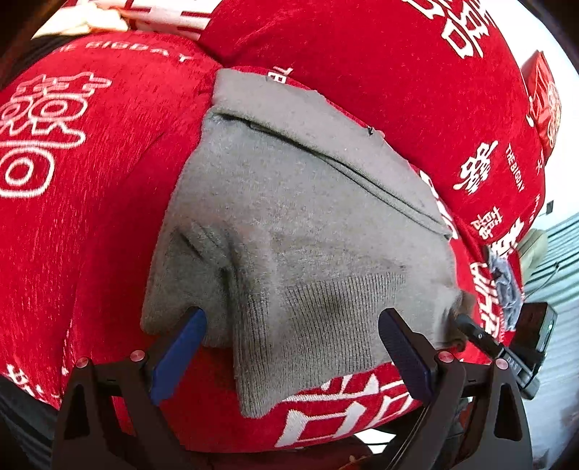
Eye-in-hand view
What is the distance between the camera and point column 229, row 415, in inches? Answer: Approximately 4.4 inches.
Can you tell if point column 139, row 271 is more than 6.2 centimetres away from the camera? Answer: Yes.
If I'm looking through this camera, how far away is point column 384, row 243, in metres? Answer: Roughly 0.220 metres.
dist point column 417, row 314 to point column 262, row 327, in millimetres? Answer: They're about 165 millimetres apart.
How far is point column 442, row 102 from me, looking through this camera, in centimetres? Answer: Looks like 32.2 centimetres.
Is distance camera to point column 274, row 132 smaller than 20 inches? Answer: Yes.
